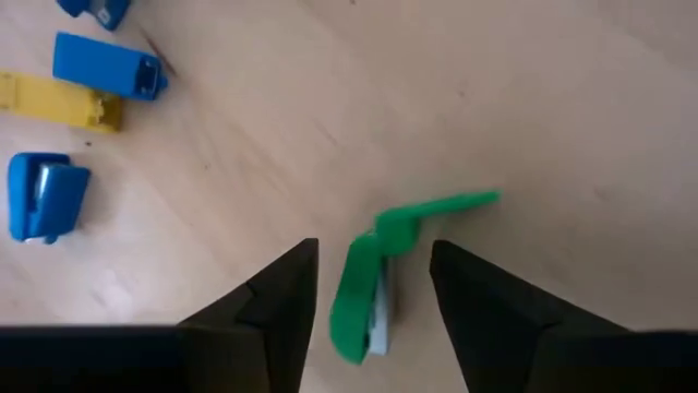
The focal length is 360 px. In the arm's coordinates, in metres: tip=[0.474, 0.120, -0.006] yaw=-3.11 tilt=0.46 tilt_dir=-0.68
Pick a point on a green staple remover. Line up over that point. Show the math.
Green staple remover: pixel (384, 272)
Where the gripper would land: (382, 257)
Offset right in the image ≈ 0.001 m
Offset up in the image ≈ -0.005 m
Image right, in the arm's axes = (cos(yaw), sin(yaw)) = (cos(-3.11), sin(-3.11)) = (-1.000, -0.032)
Image up, in the arm's axes = (-sin(yaw), cos(yaw)) = (0.032, -1.000)
Move = offset right · image right + offset up · image up = 0.001 · (-1.000, -0.032) + (-0.005) · (0.032, -1.000) = (-0.001, 0.005) m
New position = tip + move = (0.474, 0.120) + (-0.001, 0.005) = (0.473, 0.125) m
Distance to move = √((-0.001)² + 0.005²) = 0.005 m
Lined up to begin with (within 0.02 m)? 0.005 < 0.02, so yes
